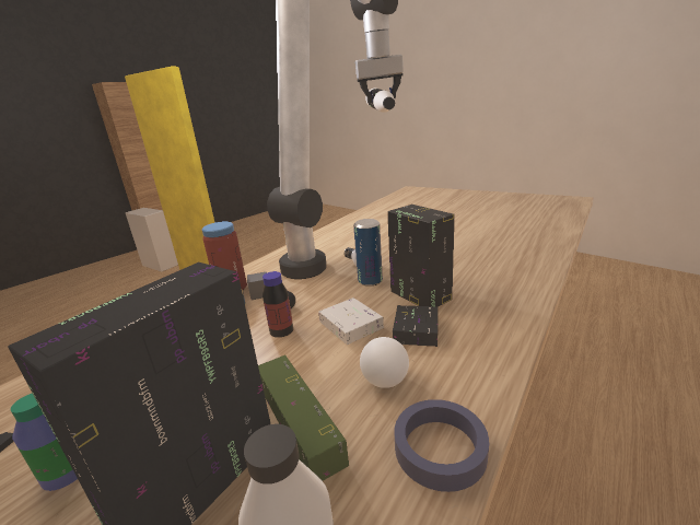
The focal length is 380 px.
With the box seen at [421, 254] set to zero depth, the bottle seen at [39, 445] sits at -266 mm.
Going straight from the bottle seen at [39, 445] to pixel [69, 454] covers 133 mm.
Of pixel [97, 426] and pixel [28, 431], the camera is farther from pixel [28, 431].
